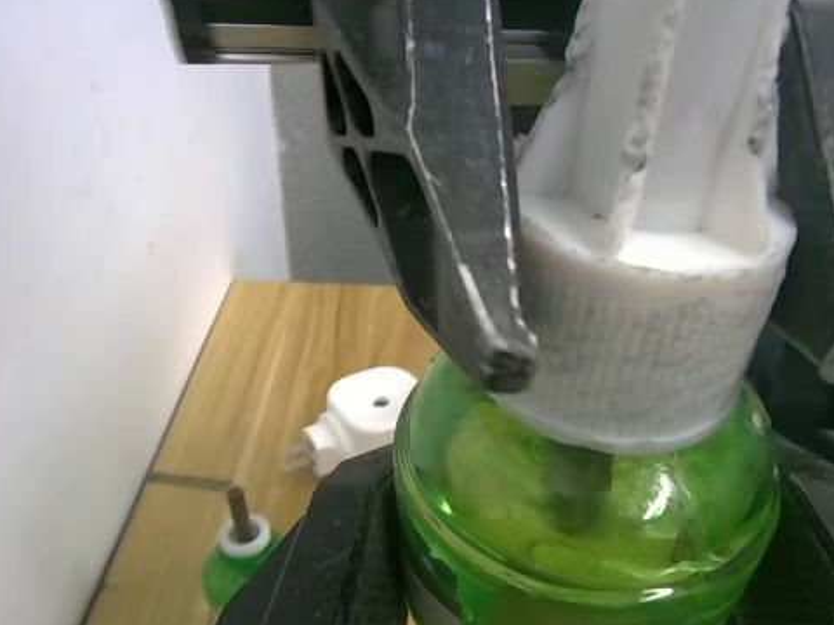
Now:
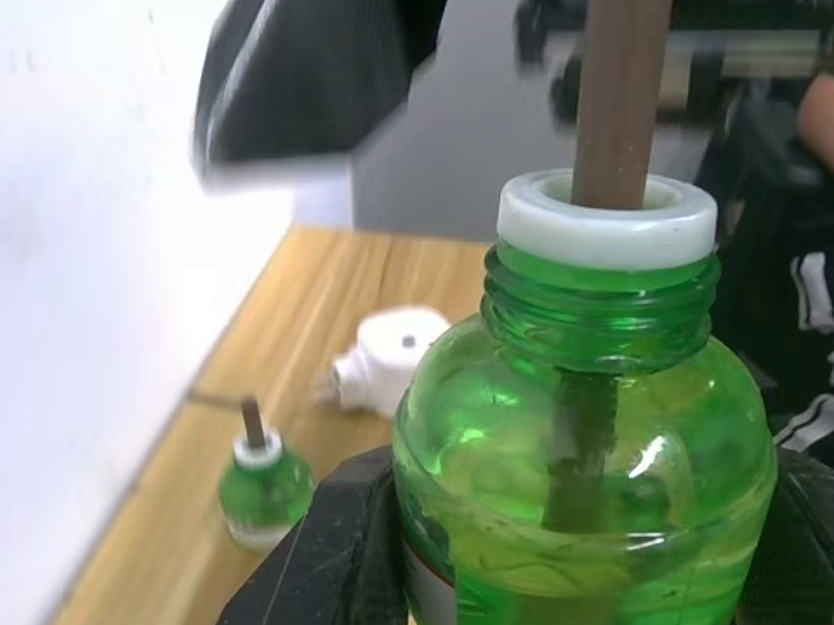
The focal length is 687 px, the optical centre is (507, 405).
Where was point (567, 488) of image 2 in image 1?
moved
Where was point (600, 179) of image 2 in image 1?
moved
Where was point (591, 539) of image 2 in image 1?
moved
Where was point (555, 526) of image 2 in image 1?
moved
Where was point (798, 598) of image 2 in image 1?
on the gripper
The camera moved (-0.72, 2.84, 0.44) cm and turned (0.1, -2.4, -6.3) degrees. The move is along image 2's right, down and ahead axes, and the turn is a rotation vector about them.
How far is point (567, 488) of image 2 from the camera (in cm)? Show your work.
Match in image 1: it moved, so can't triangulate
Depth by eye: about 6.7 cm
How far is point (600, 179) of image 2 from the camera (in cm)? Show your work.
Match in image 1: it moved, so can't triangulate
Depth by eye: about 6.5 cm
